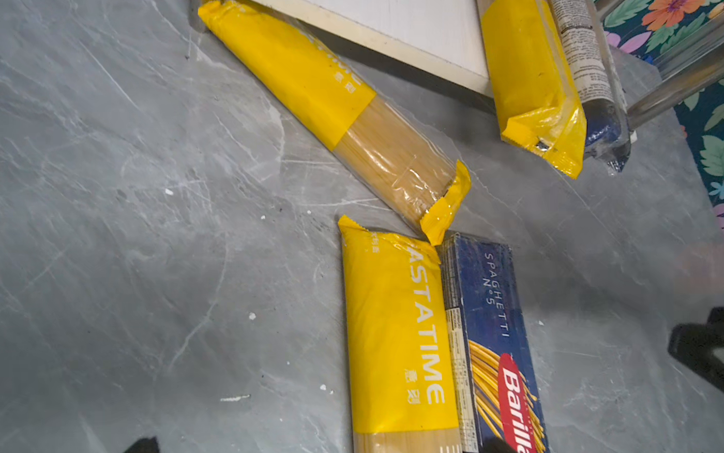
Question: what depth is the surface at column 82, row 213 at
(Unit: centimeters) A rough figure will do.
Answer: 21 cm

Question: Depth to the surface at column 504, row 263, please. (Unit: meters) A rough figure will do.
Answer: 0.32 m

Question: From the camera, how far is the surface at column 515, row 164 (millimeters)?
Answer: 441 mm

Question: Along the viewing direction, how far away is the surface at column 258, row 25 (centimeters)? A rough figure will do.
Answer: 29 cm

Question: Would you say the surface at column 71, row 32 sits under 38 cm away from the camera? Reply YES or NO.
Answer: YES

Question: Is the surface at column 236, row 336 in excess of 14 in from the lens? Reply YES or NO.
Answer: NO

